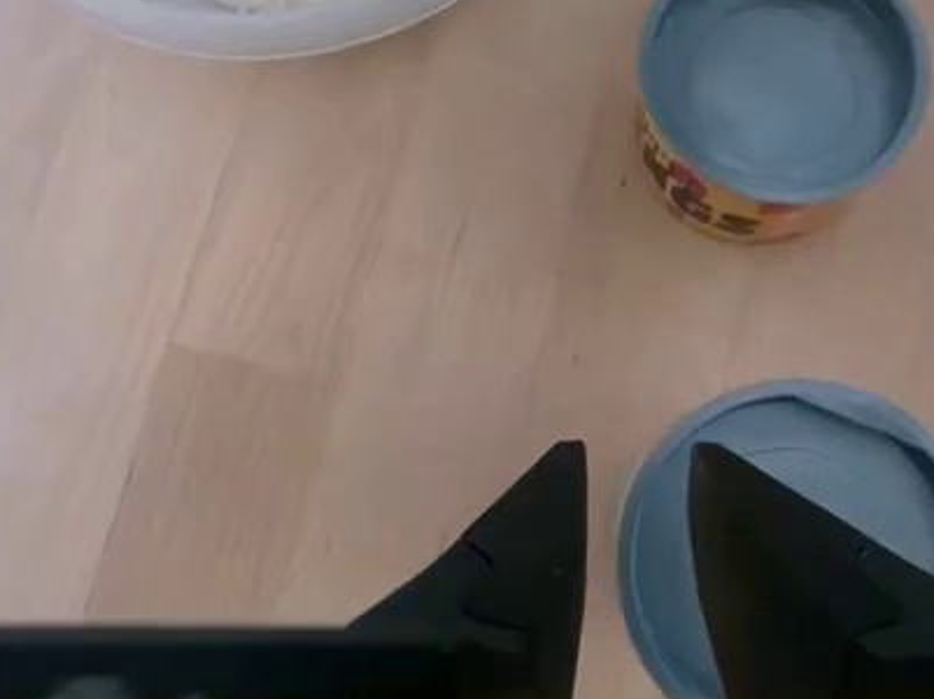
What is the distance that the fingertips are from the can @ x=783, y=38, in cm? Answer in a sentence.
From the fingertips, the distance to the can @ x=783, y=38 comes to 12.3 centimeters.
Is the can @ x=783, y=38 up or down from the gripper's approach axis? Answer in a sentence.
To aim directly at the can @ x=783, y=38, the end effector must shift, in its own frame, up.
